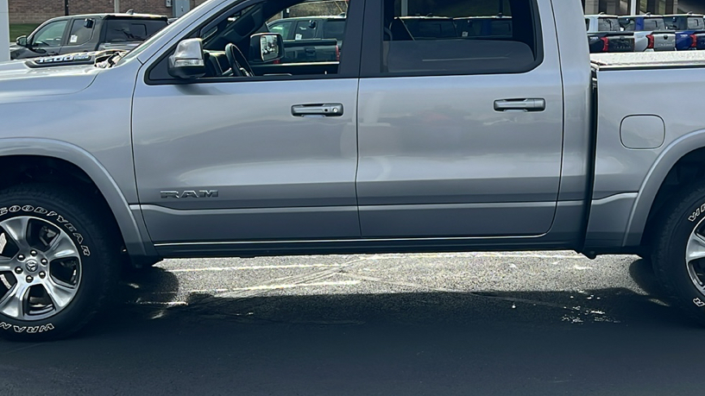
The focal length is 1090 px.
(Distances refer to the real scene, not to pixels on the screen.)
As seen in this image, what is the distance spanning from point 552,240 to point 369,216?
1057 mm

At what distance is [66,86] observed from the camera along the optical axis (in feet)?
20.0

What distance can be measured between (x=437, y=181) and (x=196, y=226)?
4.47 feet

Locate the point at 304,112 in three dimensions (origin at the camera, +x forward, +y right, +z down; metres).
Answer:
(5.93, -0.26, -0.47)

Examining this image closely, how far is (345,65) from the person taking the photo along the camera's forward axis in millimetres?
6006

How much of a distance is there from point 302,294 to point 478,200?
1751 mm

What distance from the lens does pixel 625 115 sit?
5.93 meters

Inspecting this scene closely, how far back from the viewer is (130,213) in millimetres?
6104

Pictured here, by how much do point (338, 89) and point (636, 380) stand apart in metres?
2.21

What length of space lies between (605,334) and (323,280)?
2.22m

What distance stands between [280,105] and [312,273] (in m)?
2.19

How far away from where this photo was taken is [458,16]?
617cm

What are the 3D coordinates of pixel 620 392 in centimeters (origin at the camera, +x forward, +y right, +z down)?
(517, 129, 94)

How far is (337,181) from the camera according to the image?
5989mm

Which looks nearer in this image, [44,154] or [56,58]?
[44,154]

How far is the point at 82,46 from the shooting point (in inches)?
844

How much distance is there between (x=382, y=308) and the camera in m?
6.86

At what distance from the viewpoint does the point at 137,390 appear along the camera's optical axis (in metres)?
5.42

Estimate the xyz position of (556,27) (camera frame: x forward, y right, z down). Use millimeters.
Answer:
(6028, 1147, -964)

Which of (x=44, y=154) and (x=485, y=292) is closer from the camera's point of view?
(x=44, y=154)
